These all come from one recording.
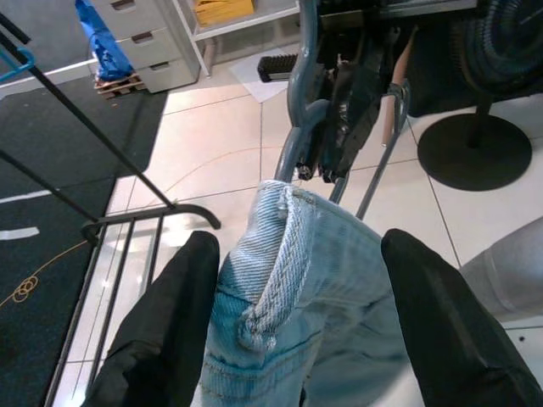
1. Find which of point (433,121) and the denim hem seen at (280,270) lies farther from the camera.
Point (433,121)
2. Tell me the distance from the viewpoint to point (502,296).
41.5 centimetres
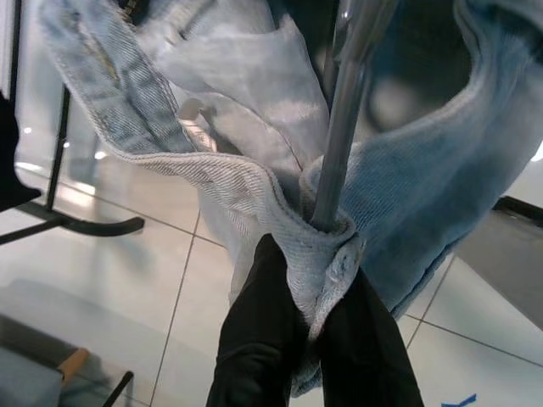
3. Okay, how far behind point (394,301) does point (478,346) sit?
60.7 centimetres
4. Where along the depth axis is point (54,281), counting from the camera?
88.7 centimetres
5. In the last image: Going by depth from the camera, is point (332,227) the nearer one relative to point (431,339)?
Yes
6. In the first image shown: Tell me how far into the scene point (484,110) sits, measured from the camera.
99.7 centimetres
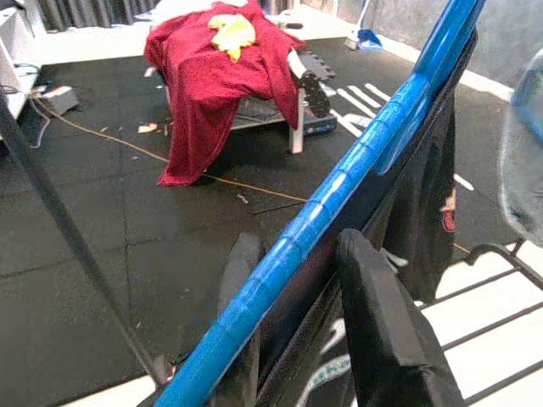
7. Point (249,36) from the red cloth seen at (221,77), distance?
22.2 centimetres
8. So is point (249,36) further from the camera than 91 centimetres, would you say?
Yes
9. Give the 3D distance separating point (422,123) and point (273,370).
9.7 centimetres
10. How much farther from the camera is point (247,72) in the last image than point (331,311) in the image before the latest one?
109.5 centimetres
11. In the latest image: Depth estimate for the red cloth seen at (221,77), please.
113.3 centimetres
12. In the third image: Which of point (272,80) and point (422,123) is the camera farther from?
Point (272,80)
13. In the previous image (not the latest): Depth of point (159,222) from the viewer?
79.3 centimetres
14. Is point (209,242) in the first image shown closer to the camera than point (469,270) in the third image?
Yes
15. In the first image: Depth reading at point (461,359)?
6.5 centimetres
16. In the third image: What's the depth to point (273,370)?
9.0 centimetres
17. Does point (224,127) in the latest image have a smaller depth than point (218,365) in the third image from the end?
No
